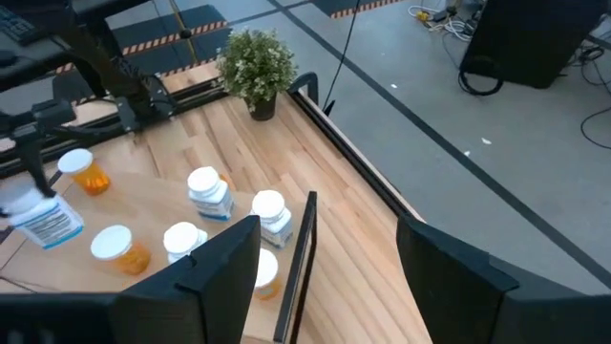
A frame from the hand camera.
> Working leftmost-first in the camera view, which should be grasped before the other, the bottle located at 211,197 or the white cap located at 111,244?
the white cap
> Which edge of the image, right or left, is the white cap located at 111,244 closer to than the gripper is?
left
